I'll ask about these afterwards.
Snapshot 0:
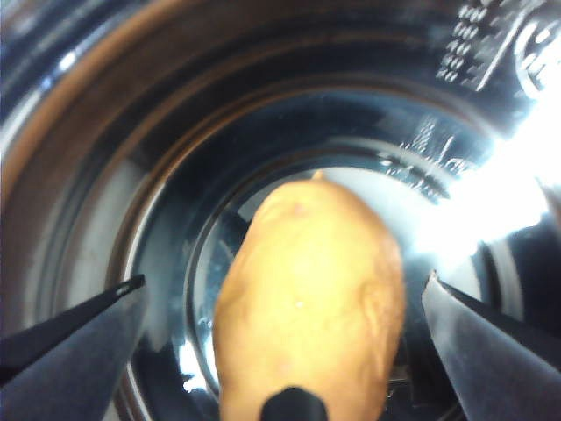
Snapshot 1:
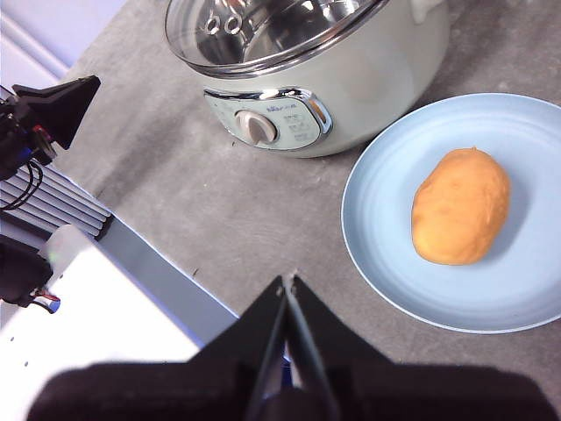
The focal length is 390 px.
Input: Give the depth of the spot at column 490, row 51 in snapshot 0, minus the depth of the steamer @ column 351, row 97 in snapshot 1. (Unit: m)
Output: -0.201 metres
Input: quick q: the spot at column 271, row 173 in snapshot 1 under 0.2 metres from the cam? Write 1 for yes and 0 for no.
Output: 0
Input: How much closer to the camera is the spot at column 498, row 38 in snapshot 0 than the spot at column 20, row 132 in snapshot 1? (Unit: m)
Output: 0.281 metres
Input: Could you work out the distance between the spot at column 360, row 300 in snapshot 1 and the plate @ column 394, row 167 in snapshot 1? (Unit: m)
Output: 0.124 metres
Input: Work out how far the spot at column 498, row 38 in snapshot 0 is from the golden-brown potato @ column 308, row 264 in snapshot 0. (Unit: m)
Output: 0.085 metres
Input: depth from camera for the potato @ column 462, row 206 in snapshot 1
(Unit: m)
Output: 0.269 metres
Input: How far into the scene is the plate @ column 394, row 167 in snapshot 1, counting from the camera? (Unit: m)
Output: 0.361 metres
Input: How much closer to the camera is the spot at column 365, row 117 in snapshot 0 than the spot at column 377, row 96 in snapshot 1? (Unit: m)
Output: 0.160 metres
